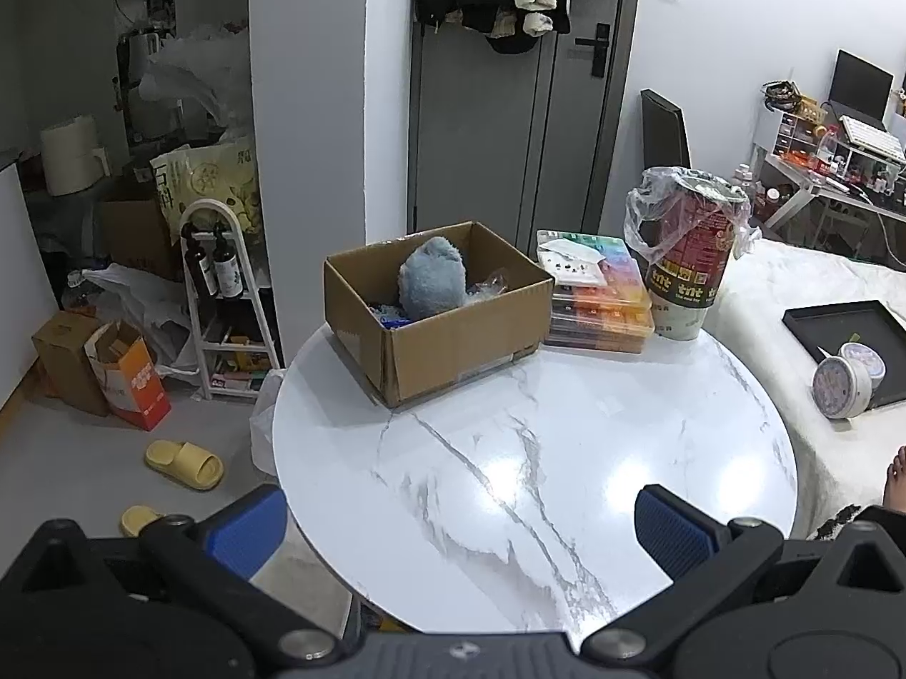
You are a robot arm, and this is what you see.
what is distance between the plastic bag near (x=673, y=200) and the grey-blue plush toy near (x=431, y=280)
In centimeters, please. 30.0 cm
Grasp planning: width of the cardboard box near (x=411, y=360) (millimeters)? 230 mm
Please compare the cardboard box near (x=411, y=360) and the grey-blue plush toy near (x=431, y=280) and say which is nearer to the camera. the cardboard box
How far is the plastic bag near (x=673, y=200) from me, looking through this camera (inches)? 22.5 in
